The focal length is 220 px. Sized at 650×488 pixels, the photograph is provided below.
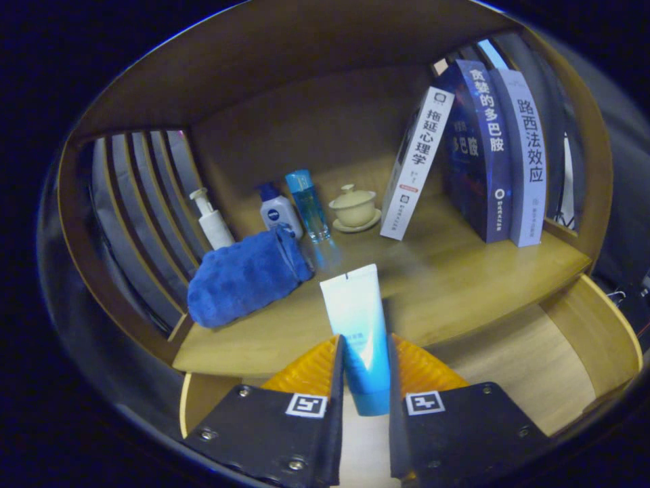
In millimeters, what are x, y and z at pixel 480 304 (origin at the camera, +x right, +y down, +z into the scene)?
(133, 61, 152)

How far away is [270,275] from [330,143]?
0.296 metres

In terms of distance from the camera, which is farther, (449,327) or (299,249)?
(299,249)

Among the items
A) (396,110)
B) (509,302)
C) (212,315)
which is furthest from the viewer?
(396,110)

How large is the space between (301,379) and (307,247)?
309mm

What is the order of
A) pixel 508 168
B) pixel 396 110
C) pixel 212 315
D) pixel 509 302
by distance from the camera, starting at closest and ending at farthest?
pixel 509 302 → pixel 508 168 → pixel 212 315 → pixel 396 110

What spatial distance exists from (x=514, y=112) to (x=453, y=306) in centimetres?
23.0

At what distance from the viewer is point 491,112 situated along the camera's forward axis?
0.137m

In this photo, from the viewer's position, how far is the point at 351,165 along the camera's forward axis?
15.74 inches

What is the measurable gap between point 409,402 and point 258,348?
184 millimetres

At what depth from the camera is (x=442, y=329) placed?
5.81 inches

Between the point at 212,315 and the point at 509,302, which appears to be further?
the point at 212,315

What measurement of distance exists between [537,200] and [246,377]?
36.8 centimetres

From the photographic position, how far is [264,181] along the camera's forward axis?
41.6 centimetres

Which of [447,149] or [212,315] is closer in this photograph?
[212,315]

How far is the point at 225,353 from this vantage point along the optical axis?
0.202 m

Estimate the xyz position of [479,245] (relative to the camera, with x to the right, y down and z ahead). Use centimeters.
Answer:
(18.7, 0.1, 22.4)

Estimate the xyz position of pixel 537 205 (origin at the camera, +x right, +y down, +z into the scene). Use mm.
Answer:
(224, -53, 153)

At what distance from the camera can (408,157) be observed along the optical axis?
0.234 metres

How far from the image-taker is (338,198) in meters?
0.364

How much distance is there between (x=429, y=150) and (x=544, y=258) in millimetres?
200

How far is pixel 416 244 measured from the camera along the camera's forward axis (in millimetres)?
279

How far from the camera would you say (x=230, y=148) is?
38.0cm
